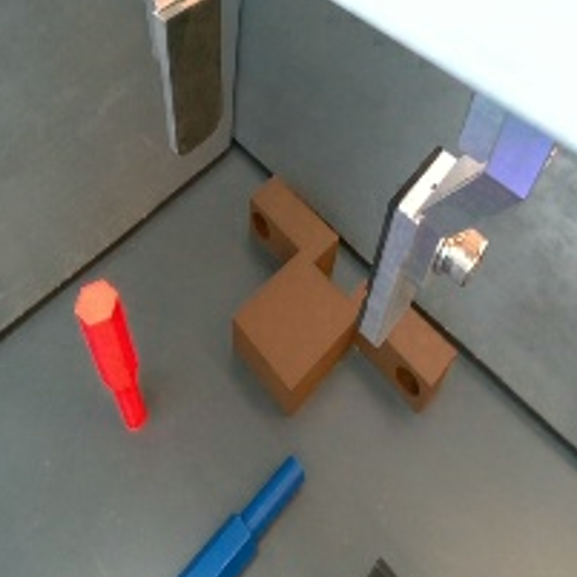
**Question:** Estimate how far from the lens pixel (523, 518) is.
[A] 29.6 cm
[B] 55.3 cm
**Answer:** [A]

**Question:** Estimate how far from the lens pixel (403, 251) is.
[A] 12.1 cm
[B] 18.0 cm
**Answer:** [A]

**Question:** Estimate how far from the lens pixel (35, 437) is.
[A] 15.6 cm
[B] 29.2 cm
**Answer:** [B]

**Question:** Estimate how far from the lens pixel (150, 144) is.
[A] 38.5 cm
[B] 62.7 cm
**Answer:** [A]

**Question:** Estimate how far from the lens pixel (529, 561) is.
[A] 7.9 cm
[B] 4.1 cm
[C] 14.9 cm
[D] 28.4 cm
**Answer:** [D]

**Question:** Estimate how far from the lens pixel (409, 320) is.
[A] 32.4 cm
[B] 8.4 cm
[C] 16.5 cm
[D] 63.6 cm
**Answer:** [A]

